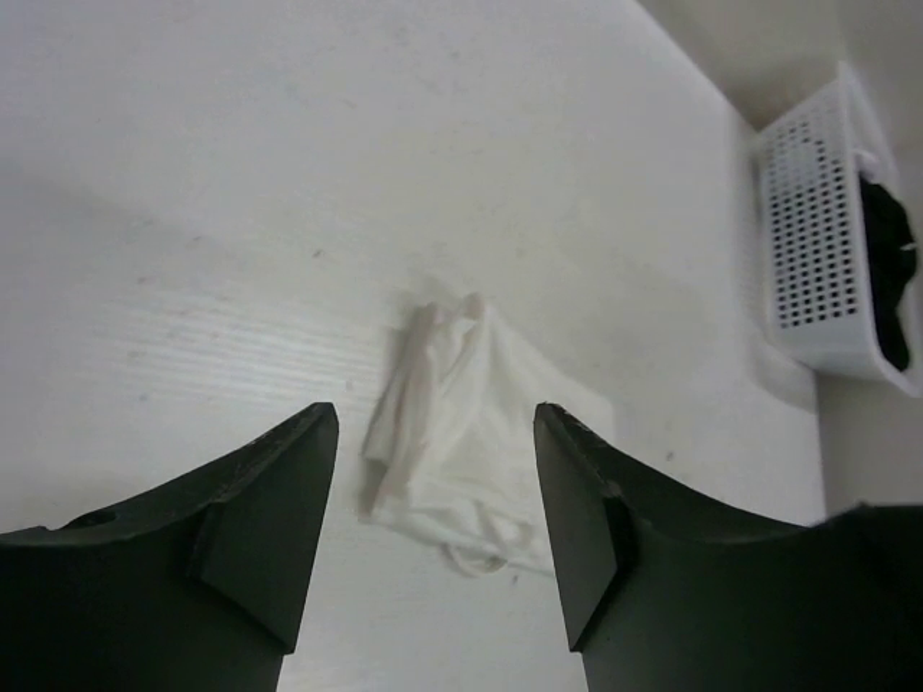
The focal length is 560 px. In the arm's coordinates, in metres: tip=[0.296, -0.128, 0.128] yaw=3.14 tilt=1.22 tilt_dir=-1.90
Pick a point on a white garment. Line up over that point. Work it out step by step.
White garment: pixel (450, 433)
Spot straight below the gripper: (254, 439)
Offset right in the image ≈ 0.103 m
Offset up in the image ≈ 0.007 m
Image right, in the arm's axes = (cos(yaw), sin(yaw)) = (cos(3.14), sin(3.14)) = (-1.000, 0.002)
Image up, in the arm's axes = (-sin(yaw), cos(yaw)) = (-0.002, -1.000)
Move = offset right · image right + offset up · image up = 0.103 · (-1.000, 0.002) + 0.007 · (-0.002, -1.000) = (-0.103, -0.007) m
Goal = tip + move = (0.296, -0.128) + (-0.103, -0.007) = (0.193, -0.135) m
Distance to move = √((-0.103)² + (-0.007)²) = 0.103 m
Lined up already (within 0.02 m)? 0.103 ≥ 0.02, so no
